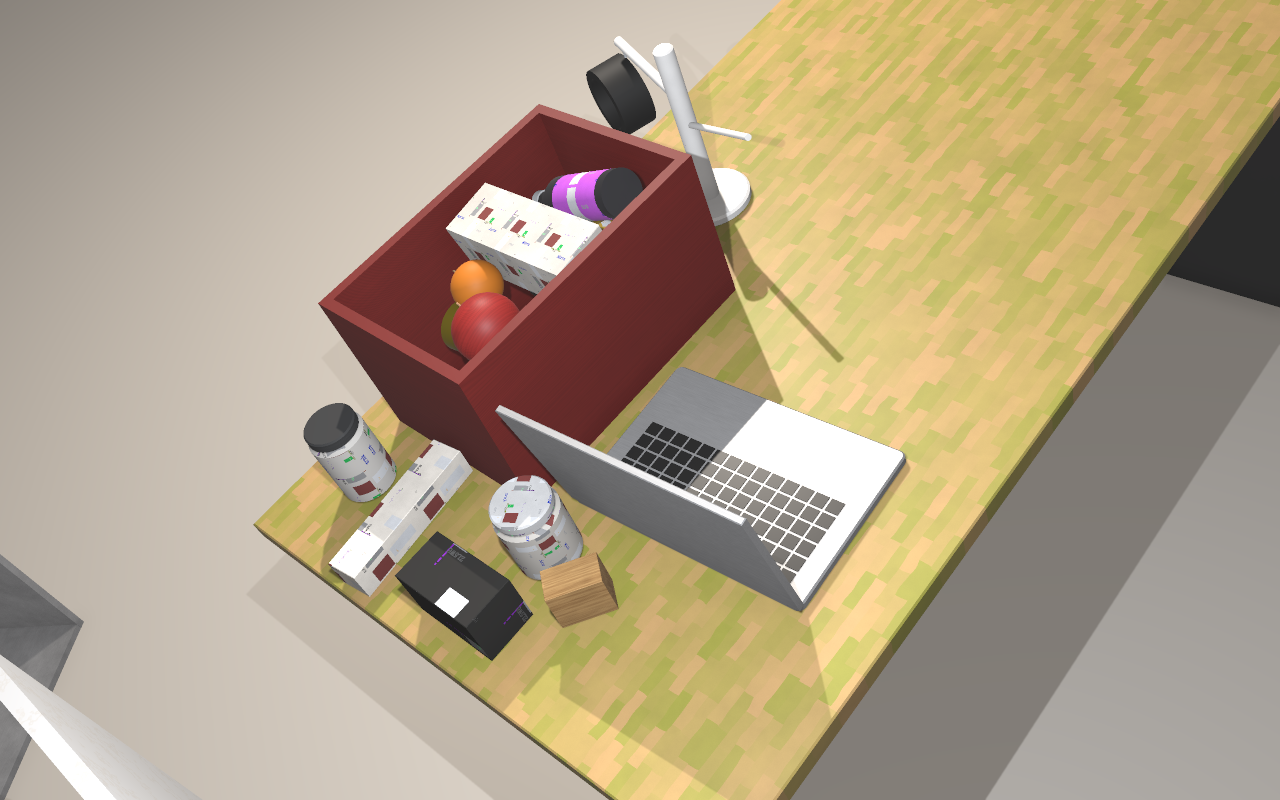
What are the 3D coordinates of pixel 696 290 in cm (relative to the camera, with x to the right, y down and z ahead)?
(6.9, -13.3, 148.7)

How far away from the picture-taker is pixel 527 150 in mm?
1538

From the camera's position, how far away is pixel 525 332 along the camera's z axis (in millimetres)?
1299

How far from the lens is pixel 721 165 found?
171.1cm

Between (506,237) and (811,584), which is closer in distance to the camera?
(811,584)

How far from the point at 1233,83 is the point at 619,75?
2.533 ft

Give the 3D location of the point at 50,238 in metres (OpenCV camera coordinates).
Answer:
(-1.765, -0.483, 3.669)

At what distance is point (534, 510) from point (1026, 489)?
1176mm

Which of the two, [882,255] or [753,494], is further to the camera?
[882,255]

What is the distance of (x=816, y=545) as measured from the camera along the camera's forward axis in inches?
49.43

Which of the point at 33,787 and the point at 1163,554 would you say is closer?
the point at 1163,554

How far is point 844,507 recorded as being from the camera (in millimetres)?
1275

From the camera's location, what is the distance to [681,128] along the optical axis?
156.2cm

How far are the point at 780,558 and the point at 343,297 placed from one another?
1.919 ft

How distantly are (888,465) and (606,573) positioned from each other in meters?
0.318

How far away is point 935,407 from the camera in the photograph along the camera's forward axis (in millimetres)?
1338

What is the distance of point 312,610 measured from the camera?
2.448 meters
